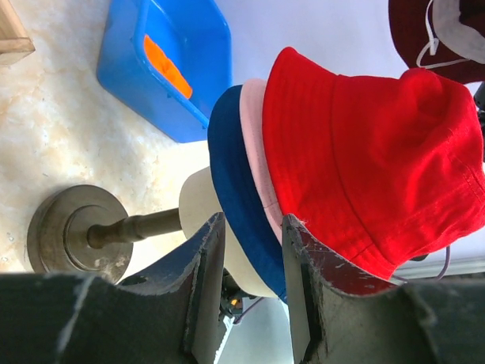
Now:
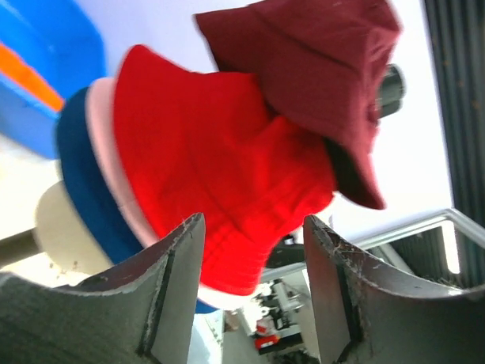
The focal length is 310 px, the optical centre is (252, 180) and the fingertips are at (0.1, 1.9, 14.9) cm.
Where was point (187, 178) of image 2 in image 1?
[330, 188]
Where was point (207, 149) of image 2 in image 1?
[354, 161]
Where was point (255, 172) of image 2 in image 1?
[406, 189]
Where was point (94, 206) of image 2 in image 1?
[239, 205]
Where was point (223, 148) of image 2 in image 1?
[372, 160]
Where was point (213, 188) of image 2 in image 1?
[355, 201]
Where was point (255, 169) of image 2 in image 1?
[405, 187]
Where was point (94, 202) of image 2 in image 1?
[239, 200]
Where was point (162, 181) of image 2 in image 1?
[305, 189]
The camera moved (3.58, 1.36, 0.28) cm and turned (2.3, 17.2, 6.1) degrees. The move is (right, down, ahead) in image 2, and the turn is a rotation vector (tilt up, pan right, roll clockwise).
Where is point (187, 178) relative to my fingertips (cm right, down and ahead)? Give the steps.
Match in image 1: (330, 188)
Lens distortion: small
Without the rotation = (330, 188) rotated by (-2.3, -17.2, -6.1) degrees = (237, 197)
Shift in x = 237 - 187 = 50 px
Pixels from centre = 237 - 252 = -15 px
Depth = (focal length * move right - pixels from centre * move ahead) / shift = (310 * 3.58 - (-15) * 0.28) / 50 = (1109.8 - (-4.2)) / 50 = 1114 / 50 = 22.3 cm
Right of the camera = (x - centre x) * depth / focal length = (187 - 252) * 22.3 / 310 = -4.7 cm
Down from the camera = (y - centre y) * depth / focal length = (178 - 180) * 22.3 / 310 = -0.1 cm
Offset = (right, down, depth) - fingertips = (-4.7, -0.1, 22.3) - (0.1, 1.9, 14.9) = (-4.8, -2.0, 7.4) cm
If I closed now, would that point be between the fingertips? no
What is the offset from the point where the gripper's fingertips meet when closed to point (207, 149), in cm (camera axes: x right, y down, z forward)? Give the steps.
Match in image 1: (354, 161)
Lens distortion: small
Without the rotation = (354, 161) rotated by (-2.3, -17.2, -6.1) degrees = (256, 169)
Shift in x = 256 - 207 = 49 px
Pixels from centre = 256 - 252 = 4 px
Depth = (focal length * move right - pixels from centre * move ahead) / shift = (310 * 3.58 - 4 * 0.28) / 49 = (1109.8 - 1.12) / 49 = 1108.68 / 49 = 22.6 cm
Right of the camera = (x - centre x) * depth / focal length = (207 - 252) * 22.6 / 310 = -3.3 cm
Down from the camera = (y - centre y) * depth / focal length = (149 - 180) * 22.6 / 310 = -2.3 cm
Offset = (right, down, depth) - fingertips = (-3.3, -2.3, 22.6) - (0.1, 1.9, 14.9) = (-3.4, -4.2, 7.7) cm
If I closed now, would that point be between the fingertips? no
